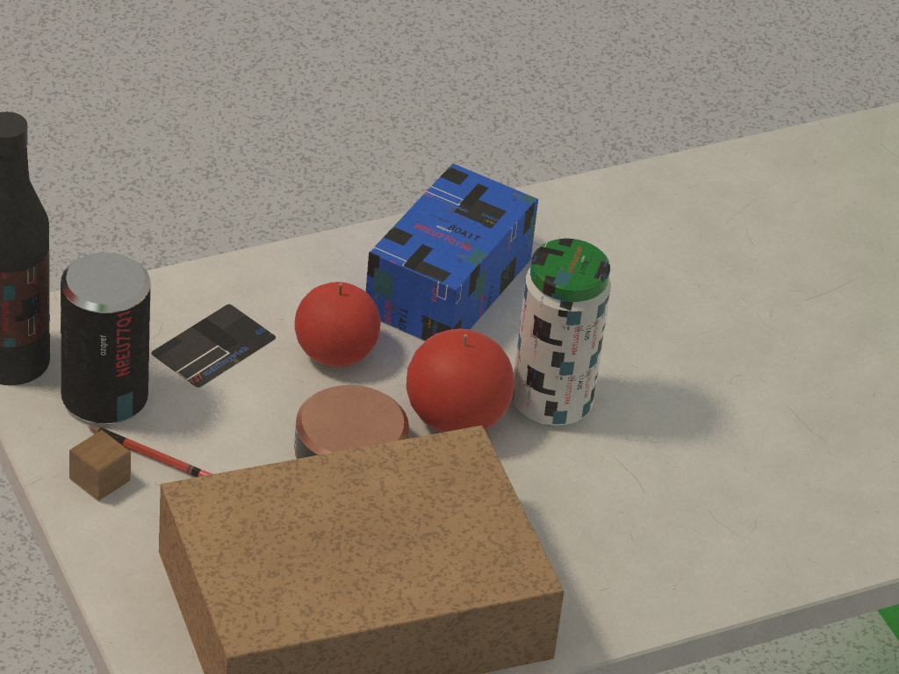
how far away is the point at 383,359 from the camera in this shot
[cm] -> about 249 cm
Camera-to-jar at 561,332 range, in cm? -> about 238 cm
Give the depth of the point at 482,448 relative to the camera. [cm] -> about 232 cm
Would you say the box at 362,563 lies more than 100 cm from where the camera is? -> yes
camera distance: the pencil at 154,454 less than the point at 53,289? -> yes
